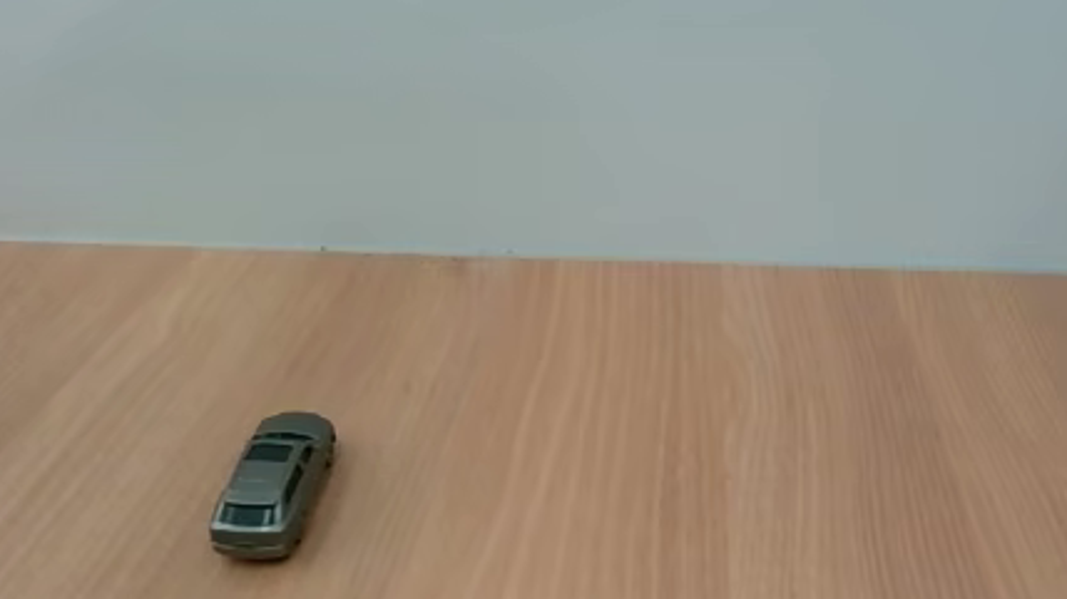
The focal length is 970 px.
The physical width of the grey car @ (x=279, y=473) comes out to 2.7 centimetres.
